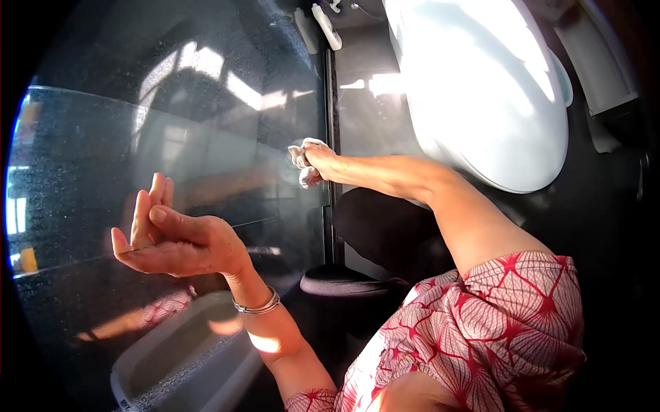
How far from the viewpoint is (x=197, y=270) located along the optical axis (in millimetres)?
148

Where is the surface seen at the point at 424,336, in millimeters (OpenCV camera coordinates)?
(86, 120, 153)

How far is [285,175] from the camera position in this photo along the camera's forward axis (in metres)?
0.777

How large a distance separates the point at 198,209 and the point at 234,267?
2.889 feet

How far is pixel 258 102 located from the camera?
2.388ft

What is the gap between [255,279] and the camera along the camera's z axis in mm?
228

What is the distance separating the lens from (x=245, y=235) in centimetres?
87.9

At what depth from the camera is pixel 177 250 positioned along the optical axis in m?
0.135

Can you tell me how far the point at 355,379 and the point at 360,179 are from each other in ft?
1.001

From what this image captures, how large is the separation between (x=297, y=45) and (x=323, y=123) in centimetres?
31.0

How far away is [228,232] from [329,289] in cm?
32.1

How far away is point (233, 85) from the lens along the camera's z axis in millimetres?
566

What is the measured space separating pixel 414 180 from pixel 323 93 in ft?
1.829

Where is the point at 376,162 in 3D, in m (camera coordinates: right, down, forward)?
(0.072, -0.069, 0.326)

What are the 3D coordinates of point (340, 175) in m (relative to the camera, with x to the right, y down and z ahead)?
(0.016, -0.055, 0.379)

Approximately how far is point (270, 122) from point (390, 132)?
1.518ft

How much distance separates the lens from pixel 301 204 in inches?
30.55

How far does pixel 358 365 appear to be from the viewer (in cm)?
21.1
